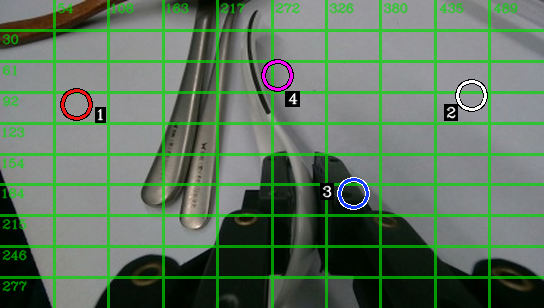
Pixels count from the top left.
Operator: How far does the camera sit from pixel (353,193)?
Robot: approx. 0.073 meters
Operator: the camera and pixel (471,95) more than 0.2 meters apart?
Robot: no
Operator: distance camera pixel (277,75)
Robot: approx. 0.142 meters
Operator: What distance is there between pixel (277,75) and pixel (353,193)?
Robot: approx. 0.087 meters
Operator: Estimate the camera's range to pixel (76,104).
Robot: approx. 0.151 meters
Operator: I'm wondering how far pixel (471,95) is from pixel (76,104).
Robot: approx. 0.198 meters
